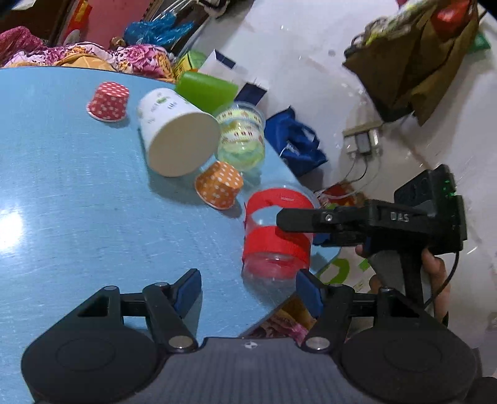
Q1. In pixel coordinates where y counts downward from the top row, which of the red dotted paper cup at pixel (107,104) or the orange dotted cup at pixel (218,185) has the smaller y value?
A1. the red dotted paper cup

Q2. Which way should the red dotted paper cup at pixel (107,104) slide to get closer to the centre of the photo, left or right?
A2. right

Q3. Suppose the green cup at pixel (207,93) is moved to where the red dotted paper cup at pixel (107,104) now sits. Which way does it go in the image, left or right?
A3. left

